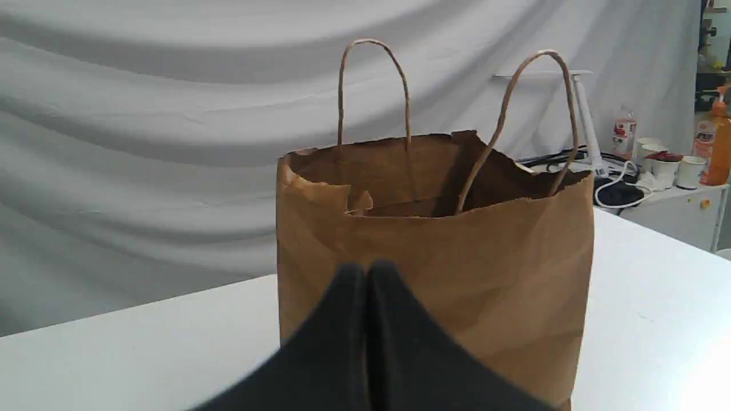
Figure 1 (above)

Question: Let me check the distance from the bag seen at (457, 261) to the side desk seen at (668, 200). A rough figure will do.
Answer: A string stretched from the bag seen at (457, 261) to the side desk seen at (668, 200) would measure 154 cm.

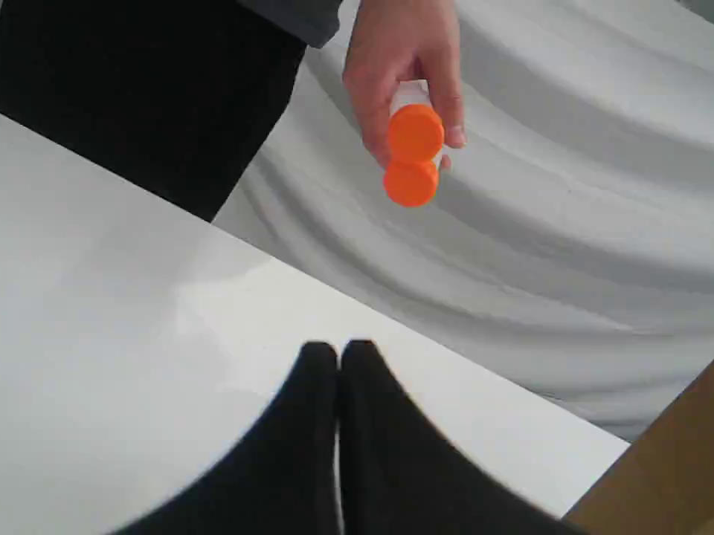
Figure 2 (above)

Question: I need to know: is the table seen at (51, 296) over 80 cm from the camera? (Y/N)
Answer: N

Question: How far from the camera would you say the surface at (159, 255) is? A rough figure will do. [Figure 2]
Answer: The z-distance from the camera to the surface at (159, 255) is 60 cm.

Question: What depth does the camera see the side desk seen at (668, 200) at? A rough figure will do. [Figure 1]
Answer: The distance from the camera to the side desk seen at (668, 200) is 159 cm.

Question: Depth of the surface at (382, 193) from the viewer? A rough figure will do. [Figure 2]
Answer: The photo places the surface at (382, 193) at a depth of 132 cm.

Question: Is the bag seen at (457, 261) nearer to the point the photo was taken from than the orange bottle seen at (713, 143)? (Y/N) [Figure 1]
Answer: Y

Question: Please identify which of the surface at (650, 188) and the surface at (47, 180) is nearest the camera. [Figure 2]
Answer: In the comparison between the surface at (650, 188) and the surface at (47, 180), the closer to the camera is the surface at (47, 180).

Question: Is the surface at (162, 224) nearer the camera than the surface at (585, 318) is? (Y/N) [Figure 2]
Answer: Y

